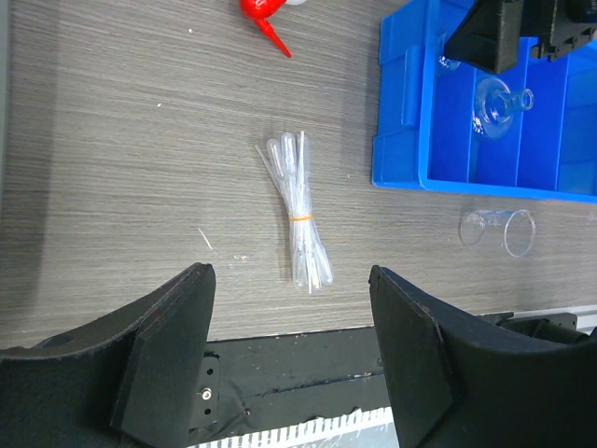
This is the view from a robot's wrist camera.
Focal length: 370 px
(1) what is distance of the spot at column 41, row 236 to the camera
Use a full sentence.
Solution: The spot at column 41, row 236 lies at roughly 11.3 inches from the camera.
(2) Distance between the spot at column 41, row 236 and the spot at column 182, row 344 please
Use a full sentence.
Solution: From the spot at column 41, row 236 to the spot at column 182, row 344 it is 9.8 inches.
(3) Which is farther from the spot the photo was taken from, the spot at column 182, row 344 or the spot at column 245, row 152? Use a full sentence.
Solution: Seen from the camera, of the spot at column 182, row 344 and the spot at column 245, row 152 the further one is the spot at column 245, row 152.
